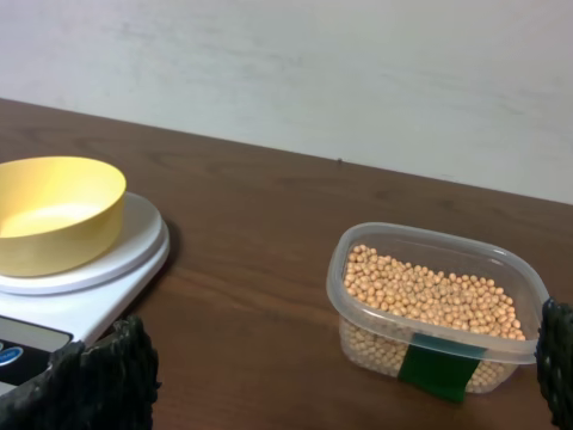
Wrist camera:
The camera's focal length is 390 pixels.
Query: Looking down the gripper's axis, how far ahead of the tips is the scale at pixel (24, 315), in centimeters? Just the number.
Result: 13.8
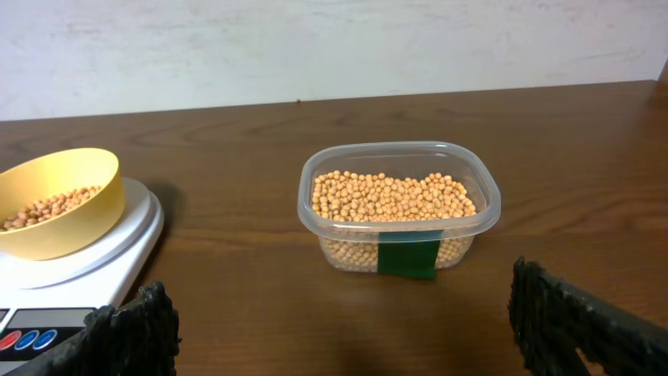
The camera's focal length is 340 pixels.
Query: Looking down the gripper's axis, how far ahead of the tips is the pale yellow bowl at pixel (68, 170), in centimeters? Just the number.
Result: 24.0
